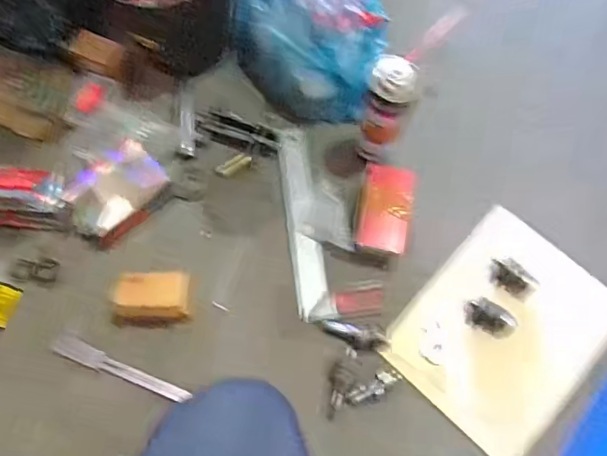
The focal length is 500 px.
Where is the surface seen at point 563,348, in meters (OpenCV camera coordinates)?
(0.352, 0.162, 0.679)

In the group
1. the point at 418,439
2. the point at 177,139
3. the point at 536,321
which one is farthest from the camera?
the point at 177,139

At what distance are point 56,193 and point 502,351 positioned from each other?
67.0cm

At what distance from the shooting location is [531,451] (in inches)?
25.90

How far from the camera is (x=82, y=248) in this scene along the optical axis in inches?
28.48

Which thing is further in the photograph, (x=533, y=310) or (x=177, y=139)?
(x=177, y=139)

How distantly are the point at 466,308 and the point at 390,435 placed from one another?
0.679 ft

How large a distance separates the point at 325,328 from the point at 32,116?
54.9 cm

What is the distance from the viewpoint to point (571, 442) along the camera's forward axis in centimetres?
65.7

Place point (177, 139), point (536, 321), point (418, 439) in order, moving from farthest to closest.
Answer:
point (177, 139) → point (536, 321) → point (418, 439)

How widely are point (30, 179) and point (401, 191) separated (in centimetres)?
53.3

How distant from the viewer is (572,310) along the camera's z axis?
2.252 feet

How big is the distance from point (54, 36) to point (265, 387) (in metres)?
0.65

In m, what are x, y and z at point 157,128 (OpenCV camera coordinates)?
(-0.225, -0.153, 0.773)

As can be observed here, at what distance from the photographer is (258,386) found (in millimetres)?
586

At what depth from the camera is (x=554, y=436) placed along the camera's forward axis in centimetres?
65.8

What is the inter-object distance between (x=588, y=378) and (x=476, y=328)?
0.500 ft

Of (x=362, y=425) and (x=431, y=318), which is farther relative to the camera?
(x=431, y=318)

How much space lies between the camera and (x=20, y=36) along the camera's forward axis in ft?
2.62

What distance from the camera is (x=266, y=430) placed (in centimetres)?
55.0

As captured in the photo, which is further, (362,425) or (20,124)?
(20,124)

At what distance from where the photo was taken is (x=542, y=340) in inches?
27.17

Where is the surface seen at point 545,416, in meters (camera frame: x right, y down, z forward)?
(0.322, 0.250, 0.666)
